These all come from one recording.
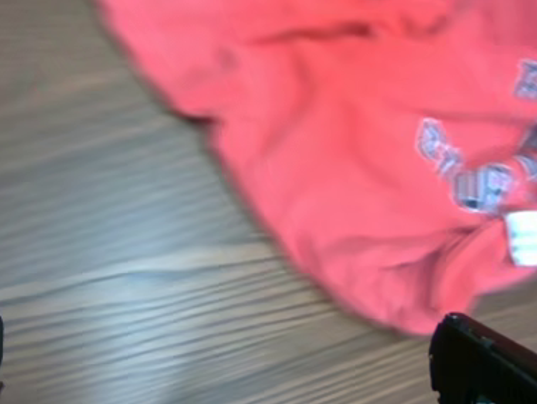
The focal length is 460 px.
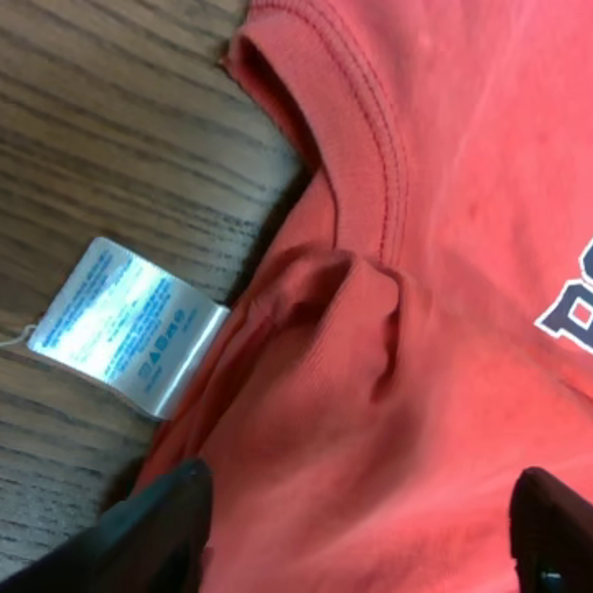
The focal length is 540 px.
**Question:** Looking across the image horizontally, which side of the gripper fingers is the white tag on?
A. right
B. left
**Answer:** B.

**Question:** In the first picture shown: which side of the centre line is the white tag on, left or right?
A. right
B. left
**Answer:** A.

